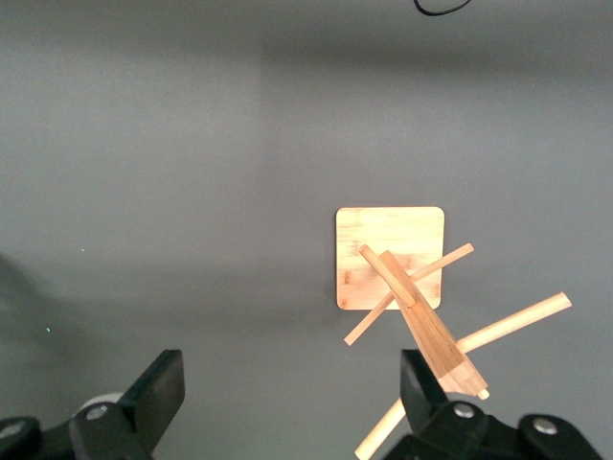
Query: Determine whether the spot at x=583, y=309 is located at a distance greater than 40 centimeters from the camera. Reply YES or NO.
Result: YES
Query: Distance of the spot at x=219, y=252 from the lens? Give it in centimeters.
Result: 58.9 centimeters
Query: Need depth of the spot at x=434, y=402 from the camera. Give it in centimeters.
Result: 11.3 centimeters
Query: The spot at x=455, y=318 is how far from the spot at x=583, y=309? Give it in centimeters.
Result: 20.1 centimeters
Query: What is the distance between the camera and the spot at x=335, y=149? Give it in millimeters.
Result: 556 millimeters
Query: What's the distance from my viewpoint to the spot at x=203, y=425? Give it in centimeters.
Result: 64.2 centimeters
